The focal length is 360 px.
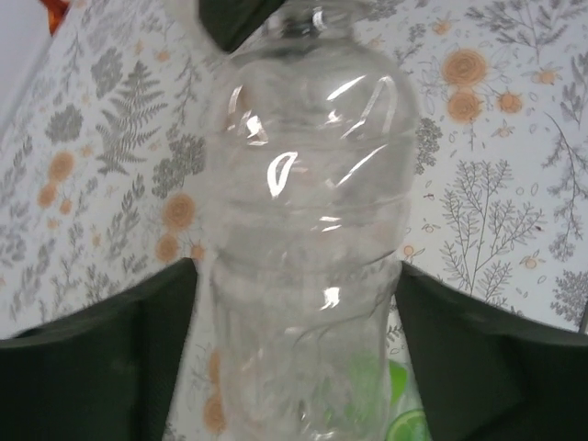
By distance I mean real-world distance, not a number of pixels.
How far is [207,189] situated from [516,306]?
0.311 m

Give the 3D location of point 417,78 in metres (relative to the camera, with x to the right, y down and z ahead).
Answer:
(0.126, -0.142, 0.355)

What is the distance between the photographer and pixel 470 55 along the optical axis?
1.135 feet

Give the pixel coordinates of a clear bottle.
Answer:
(308, 211)

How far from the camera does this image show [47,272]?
16.88 inches

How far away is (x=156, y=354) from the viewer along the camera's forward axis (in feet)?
0.355

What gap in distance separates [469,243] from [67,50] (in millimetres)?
578

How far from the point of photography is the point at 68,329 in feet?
0.257

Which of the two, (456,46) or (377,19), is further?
(377,19)

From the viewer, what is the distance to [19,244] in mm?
451

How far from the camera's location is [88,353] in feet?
0.244

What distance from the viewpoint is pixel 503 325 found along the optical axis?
0.078 meters

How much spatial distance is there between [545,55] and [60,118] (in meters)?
0.567

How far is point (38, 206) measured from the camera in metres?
0.457

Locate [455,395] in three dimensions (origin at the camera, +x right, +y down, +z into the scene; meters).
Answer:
(0.041, 0.044, 0.090)

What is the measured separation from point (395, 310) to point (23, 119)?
21.68 inches

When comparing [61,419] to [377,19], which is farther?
[377,19]

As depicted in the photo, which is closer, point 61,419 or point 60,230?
point 61,419
